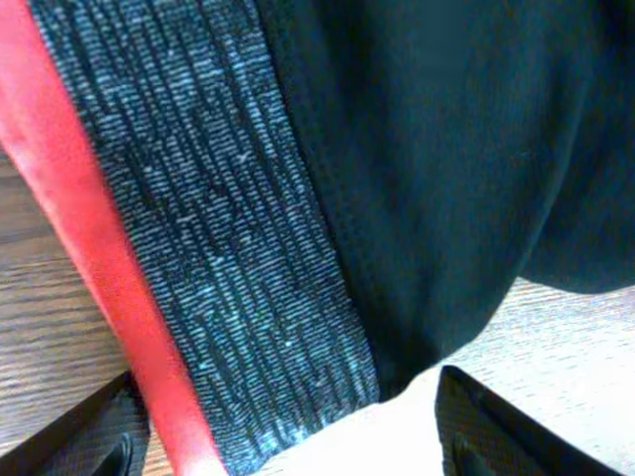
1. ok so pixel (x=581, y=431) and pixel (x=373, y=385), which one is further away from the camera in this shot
pixel (x=581, y=431)
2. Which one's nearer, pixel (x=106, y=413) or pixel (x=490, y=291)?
pixel (x=106, y=413)
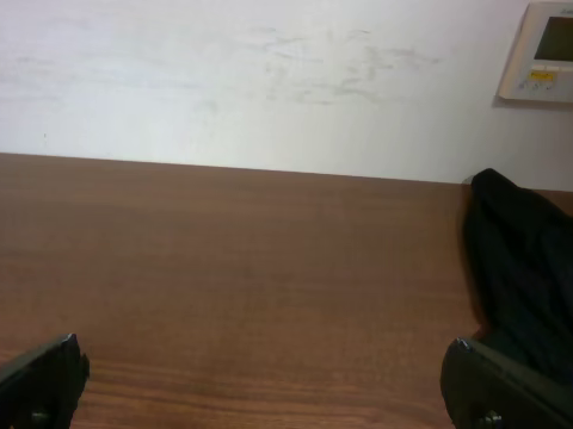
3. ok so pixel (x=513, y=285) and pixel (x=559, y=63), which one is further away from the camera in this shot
pixel (x=559, y=63)
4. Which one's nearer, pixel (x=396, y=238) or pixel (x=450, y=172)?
pixel (x=396, y=238)
